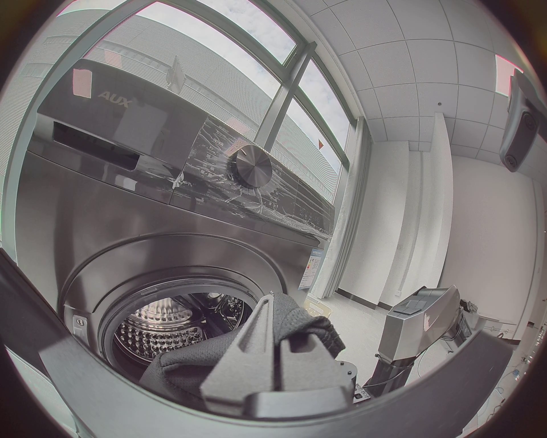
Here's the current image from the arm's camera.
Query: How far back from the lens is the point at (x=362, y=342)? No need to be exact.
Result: 101 centimetres
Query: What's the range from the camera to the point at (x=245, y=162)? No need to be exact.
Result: 18 centimetres
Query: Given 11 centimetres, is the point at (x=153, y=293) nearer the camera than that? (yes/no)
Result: No
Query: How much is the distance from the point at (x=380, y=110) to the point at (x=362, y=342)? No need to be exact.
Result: 310 centimetres
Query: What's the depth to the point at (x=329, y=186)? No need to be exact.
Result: 181 centimetres
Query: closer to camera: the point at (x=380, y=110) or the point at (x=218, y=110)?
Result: The point at (x=218, y=110)
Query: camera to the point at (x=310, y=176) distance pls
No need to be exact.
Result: 150 centimetres
